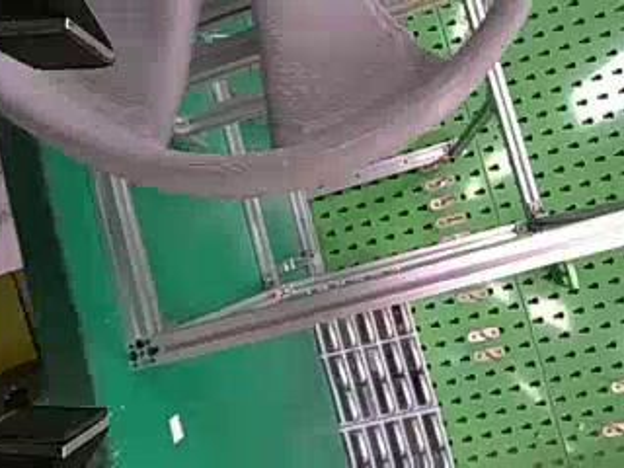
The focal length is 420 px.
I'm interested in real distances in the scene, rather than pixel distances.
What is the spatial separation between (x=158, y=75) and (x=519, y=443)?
1.19m

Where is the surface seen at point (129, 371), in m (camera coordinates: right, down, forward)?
(-0.129, 0.098, 0.300)

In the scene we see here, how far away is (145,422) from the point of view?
0.981 ft

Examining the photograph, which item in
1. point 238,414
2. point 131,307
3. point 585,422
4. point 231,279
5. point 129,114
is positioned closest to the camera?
point 129,114

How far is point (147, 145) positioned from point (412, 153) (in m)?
0.96

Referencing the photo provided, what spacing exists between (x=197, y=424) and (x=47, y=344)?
154 mm

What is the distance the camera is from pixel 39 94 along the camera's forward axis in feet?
0.58

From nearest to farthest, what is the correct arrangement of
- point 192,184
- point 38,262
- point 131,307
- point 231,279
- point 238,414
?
point 192,184 < point 38,262 < point 131,307 < point 238,414 < point 231,279

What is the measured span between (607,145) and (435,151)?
1.399 ft

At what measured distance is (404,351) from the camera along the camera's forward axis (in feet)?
3.06

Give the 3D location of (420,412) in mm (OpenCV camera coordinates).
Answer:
(239, 395, 918)

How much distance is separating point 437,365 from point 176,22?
105.4 centimetres

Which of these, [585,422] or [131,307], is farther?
[585,422]

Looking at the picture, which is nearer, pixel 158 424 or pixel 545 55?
pixel 158 424

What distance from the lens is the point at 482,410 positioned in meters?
1.05

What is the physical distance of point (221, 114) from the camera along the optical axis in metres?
0.46

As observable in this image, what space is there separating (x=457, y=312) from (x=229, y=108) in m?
0.83

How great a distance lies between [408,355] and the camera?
93.2 cm

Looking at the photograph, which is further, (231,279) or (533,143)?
(533,143)

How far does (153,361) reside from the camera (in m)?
0.30

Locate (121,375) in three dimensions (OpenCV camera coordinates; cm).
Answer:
(-13.1, 9.7, 29.1)

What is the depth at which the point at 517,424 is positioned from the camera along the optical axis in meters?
1.03

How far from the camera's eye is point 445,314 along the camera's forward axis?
3.510ft
